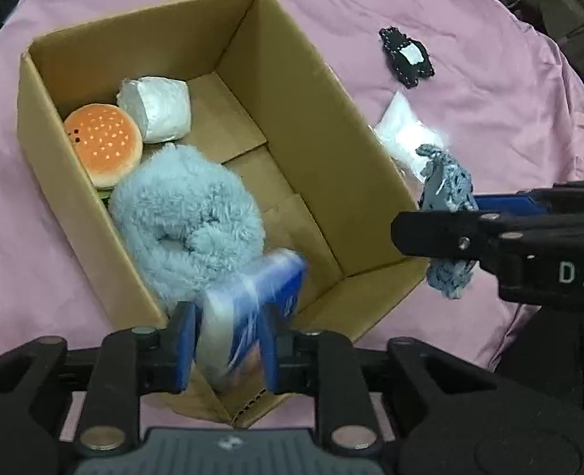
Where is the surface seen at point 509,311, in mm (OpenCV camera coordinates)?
(218, 75, 383)

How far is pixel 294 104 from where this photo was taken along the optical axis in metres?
0.27

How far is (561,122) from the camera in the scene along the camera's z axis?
0.56 m

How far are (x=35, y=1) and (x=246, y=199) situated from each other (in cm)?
24.4

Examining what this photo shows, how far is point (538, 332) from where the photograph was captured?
361mm

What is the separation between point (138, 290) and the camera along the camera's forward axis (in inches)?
6.44

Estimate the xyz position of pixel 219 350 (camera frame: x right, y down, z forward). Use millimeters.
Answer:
(-25, 41, 148)

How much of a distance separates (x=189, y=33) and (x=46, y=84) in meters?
0.09

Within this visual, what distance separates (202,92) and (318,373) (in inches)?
10.34

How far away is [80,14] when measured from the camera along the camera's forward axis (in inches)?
10.65

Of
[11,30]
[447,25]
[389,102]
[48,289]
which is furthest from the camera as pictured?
[447,25]

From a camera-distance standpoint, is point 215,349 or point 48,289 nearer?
point 215,349

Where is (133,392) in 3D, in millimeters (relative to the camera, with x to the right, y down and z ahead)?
(-28, 29, 72)

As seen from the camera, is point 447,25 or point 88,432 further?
point 447,25

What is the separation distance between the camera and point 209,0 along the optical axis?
220 mm

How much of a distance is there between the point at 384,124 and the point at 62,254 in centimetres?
28.2

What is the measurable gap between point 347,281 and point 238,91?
0.16 m

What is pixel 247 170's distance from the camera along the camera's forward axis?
0.991 ft

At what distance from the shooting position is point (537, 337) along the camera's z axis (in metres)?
0.36

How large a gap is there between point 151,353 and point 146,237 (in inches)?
4.49

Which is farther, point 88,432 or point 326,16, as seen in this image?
point 326,16

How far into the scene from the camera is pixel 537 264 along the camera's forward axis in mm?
103

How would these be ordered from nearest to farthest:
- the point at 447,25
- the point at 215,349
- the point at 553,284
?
the point at 553,284 → the point at 215,349 → the point at 447,25
